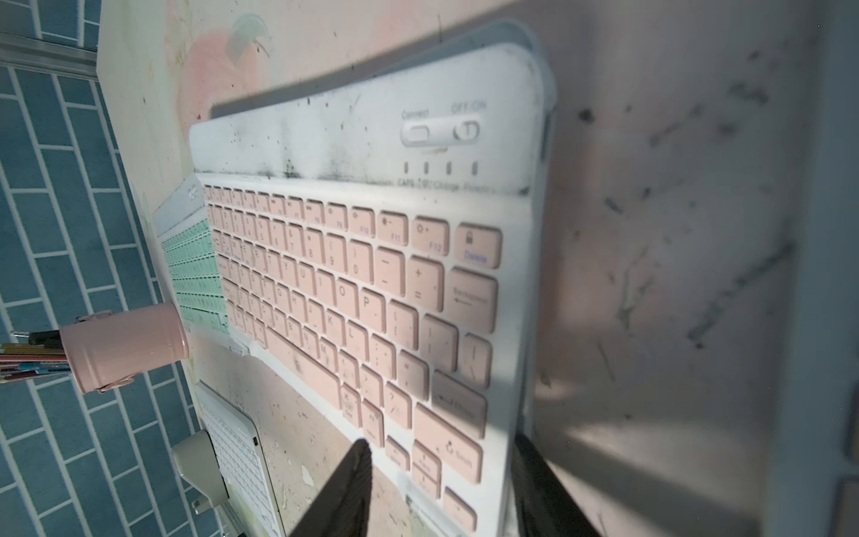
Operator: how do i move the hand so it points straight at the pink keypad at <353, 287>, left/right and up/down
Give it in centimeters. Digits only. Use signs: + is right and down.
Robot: -3.3, -3.1
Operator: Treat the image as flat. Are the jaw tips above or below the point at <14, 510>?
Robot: above
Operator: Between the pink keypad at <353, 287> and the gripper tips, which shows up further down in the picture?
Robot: the gripper tips
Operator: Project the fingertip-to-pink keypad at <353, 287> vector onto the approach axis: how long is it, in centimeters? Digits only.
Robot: 4.3
